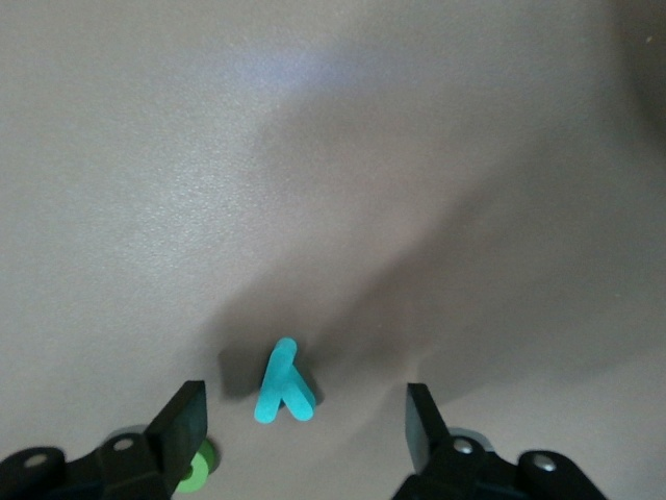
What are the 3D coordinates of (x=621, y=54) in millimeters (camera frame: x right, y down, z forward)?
(90, -62, 125)

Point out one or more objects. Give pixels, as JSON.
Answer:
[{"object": "small green foam letter", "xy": [196, 468]}]

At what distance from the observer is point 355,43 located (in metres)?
0.129

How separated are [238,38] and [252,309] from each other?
96 millimetres

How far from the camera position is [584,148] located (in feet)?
0.437

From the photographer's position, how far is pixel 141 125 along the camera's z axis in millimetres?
140

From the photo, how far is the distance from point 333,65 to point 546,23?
68 mm

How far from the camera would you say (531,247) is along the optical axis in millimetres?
143

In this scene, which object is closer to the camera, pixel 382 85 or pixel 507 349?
pixel 382 85

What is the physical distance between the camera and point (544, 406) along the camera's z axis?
0.519 ft

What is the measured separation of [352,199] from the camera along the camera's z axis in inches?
5.60

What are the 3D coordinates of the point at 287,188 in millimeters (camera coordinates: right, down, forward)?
(-17, -22, 143)

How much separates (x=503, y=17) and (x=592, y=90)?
37mm

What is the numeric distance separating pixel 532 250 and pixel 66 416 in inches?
7.97

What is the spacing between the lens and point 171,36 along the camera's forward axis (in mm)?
132

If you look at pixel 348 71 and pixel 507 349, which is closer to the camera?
pixel 348 71

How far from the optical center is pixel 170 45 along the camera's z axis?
13.3 centimetres
